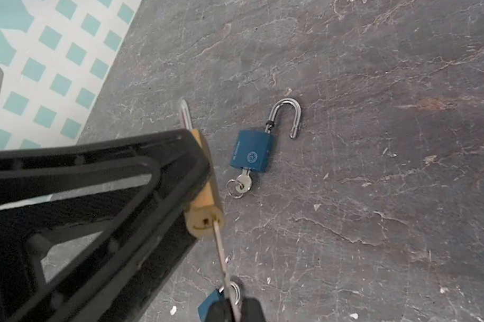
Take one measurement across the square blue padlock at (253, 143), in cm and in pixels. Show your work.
Actual size ≈ 3.7 cm
Edge pixels: (247, 169), (257, 129)
Apparent size = sqrt((257 - 247)^2 + (169 - 129)^2) = 41 px
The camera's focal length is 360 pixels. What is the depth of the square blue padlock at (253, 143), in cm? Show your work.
Distance from the camera = focal length * actual size / apparent size = 360 * 3.7 / 41 = 32.5 cm
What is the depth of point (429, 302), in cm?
21.7
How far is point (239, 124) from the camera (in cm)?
37.5
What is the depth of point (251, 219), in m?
0.320
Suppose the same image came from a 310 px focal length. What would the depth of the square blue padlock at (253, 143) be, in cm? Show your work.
Distance from the camera = focal length * actual size / apparent size = 310 * 3.7 / 41 = 28.0 cm
